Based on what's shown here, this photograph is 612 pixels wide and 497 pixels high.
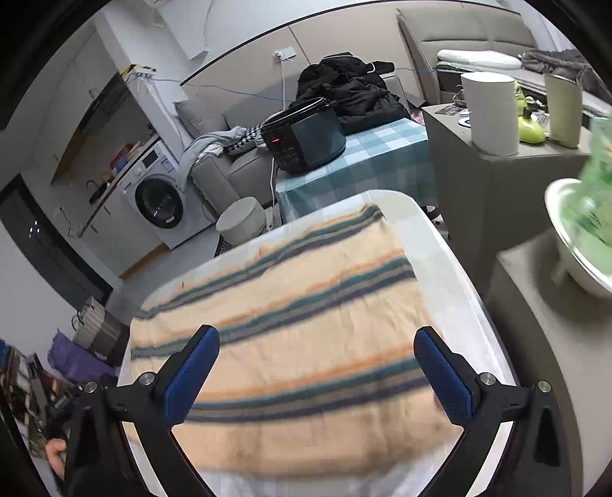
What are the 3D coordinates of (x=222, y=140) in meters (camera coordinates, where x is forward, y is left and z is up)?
(1.384, 0.645, 0.846)

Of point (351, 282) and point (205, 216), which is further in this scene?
point (205, 216)

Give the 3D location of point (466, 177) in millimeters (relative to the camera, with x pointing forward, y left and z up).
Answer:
(374, -306, 169)

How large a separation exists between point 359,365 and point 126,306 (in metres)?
2.661

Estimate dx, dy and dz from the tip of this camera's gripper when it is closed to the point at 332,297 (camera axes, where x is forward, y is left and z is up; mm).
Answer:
(145, -20, -6)

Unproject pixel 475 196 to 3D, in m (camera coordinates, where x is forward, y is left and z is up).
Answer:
(0.355, -0.307, 0.125)

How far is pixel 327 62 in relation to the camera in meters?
1.315

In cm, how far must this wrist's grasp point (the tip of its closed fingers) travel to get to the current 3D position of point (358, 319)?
12.6

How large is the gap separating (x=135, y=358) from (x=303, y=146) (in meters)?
0.807

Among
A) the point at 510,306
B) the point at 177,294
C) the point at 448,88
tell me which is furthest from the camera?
the point at 448,88

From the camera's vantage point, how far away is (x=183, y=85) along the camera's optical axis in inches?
55.51

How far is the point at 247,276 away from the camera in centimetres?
37.7

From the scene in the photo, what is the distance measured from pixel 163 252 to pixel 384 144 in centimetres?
241.6

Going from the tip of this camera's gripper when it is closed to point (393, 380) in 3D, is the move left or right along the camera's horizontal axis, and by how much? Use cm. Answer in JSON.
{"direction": "right", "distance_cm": 7.1}

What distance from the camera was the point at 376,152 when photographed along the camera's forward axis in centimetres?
73.1

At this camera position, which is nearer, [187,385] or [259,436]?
[187,385]

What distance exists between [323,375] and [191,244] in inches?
81.28

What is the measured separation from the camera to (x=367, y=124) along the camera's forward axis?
906 mm

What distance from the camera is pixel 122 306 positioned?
1907mm

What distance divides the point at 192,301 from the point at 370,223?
0.341 metres

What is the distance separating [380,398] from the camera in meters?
0.179

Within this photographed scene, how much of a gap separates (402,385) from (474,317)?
0.100m

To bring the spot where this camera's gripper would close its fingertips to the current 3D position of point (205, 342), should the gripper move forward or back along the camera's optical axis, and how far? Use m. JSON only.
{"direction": "back", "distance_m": 0.038}

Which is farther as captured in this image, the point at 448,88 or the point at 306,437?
the point at 448,88

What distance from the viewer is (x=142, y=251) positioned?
2120 mm

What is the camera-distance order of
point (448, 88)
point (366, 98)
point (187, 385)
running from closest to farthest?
point (187, 385), point (366, 98), point (448, 88)

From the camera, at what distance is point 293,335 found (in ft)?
0.880
